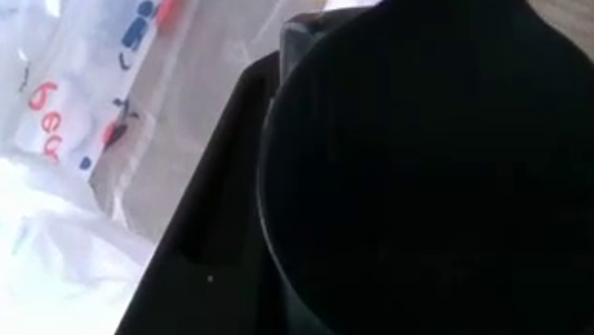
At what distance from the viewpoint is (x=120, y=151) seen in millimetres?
360

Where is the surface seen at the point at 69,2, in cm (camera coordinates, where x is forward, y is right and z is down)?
(31.6, -11.7, -8.5)

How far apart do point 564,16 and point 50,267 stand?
0.756 feet

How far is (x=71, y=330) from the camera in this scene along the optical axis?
26.8 centimetres

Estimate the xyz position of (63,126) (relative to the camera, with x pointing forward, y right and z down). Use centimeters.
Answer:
(33.3, -12.3, -2.3)

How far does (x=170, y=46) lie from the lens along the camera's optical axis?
1.141 feet

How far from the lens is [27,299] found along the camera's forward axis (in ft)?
0.88

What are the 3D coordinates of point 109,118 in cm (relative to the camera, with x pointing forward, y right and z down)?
(35.3, -10.6, -2.8)

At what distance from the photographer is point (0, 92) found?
0.32m

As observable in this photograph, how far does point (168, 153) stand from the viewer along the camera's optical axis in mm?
343

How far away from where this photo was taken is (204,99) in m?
0.33

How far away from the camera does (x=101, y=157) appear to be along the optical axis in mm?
361

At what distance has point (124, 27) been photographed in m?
0.32
